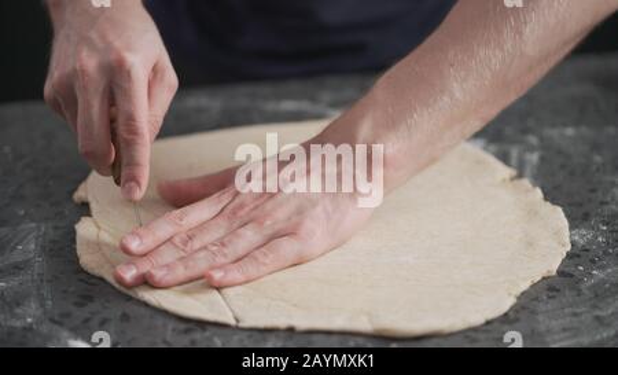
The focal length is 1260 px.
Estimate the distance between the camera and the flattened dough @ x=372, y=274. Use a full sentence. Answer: The range from the camera to the flattened dough @ x=372, y=274 is 91.4 centimeters.
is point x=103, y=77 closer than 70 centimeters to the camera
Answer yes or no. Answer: no
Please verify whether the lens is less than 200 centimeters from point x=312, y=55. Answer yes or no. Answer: yes
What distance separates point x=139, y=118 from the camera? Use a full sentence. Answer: The photo places point x=139, y=118 at a depth of 91.7 centimeters.
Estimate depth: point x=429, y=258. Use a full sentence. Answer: Measured from the camera, point x=429, y=258 is 93.5 centimeters away.
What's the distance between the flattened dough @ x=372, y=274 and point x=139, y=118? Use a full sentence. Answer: From the flattened dough @ x=372, y=274 to point x=139, y=118 it is 20.4 centimeters.
